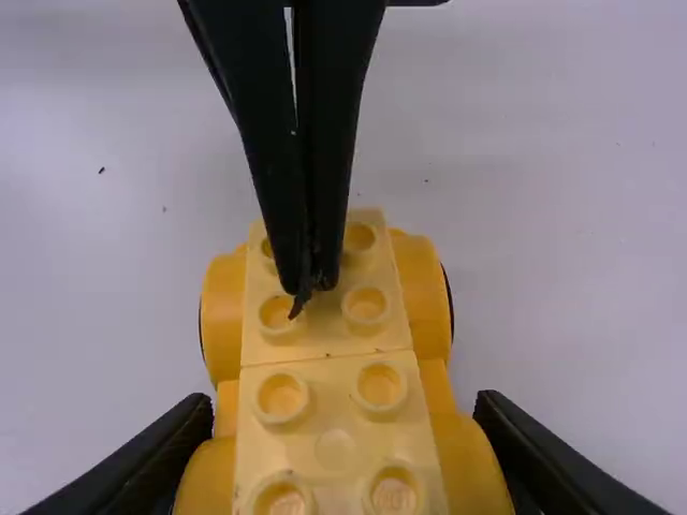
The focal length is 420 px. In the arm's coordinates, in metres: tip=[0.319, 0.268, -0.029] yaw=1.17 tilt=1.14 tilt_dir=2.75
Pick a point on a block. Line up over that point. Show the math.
Block: pixel (335, 440)
Going straight down, the gripper lands at: (347, 416)
Gap right in the image ≈ -0.002 m
Gap up in the image ≈ -0.013 m
Image right, in the arm's axes = (cos(yaw), sin(yaw)) = (cos(1.17), sin(1.17)) = (0.390, 0.921)
Image up, in the arm's axes = (-sin(yaw), cos(yaw)) = (-0.921, 0.390)
Move = gap right × image right + gap up × image up = -0.002 × (0.390, 0.921) + (-0.013) × (-0.921, 0.390) = (0.011, -0.007) m
Goal = tip + move = (0.319, 0.268) + (0.011, -0.007) = (0.330, 0.261) m
Distance to move = √(0.011² + (-0.007)²) = 0.013 m
Lined up before moving (within 0.02 m)? 0.013 < 0.02, so yes
